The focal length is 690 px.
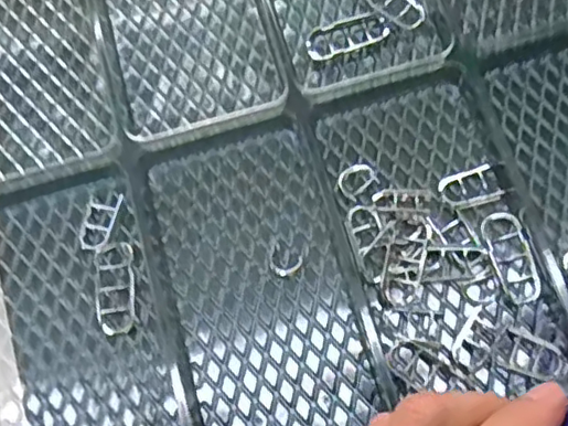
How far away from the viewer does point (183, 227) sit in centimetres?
40.8

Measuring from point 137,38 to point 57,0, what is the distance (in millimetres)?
64

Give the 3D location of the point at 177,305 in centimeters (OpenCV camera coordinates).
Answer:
(-6.0, 5.2, 39.4)

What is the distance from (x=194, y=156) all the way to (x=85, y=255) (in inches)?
3.38

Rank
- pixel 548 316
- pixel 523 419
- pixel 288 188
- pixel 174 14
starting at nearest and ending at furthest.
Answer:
pixel 523 419
pixel 548 316
pixel 288 188
pixel 174 14

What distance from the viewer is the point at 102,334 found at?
1.296ft

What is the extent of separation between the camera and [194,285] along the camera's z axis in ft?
1.31

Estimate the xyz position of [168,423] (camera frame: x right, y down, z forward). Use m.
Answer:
(-0.062, 0.113, 0.376)

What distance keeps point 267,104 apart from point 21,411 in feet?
0.73

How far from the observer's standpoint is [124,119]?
1.419 ft

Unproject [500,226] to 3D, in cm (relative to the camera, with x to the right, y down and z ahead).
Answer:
(12.5, 0.8, 39.1)

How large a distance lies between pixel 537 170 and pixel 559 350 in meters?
0.11

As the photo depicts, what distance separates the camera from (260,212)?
1.341ft

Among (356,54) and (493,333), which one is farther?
(356,54)

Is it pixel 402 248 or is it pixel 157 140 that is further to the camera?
pixel 157 140

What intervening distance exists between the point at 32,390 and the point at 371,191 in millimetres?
218

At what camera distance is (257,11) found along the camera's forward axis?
45.1 centimetres

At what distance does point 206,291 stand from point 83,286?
7.1 centimetres

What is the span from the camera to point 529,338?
0.37 metres

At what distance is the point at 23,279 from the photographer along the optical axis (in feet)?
1.34

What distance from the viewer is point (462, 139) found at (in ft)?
1.34

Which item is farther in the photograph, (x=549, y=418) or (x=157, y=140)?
(x=157, y=140)

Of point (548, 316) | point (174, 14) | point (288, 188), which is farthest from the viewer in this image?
point (174, 14)
